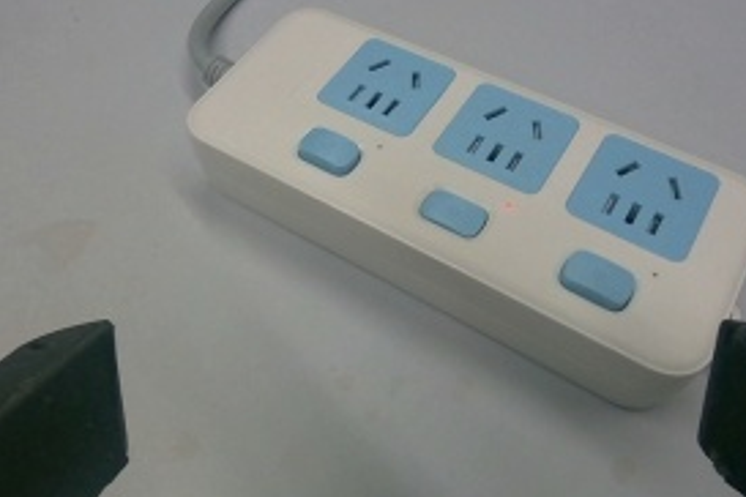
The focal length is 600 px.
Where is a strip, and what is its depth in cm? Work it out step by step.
Pixel: (476, 192)
Edge pixels: (231, 66), (727, 314)
Apparent span = sqrt((727 - 231)^2 + (314 - 66)^2) = 555 px
True span: about 16.5 cm
Depth = focal length * true span / apparent span = 600 * 16.5 / 555 = 17.8 cm
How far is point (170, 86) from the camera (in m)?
0.235
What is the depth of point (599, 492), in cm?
15.6
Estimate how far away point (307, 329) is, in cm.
18.2
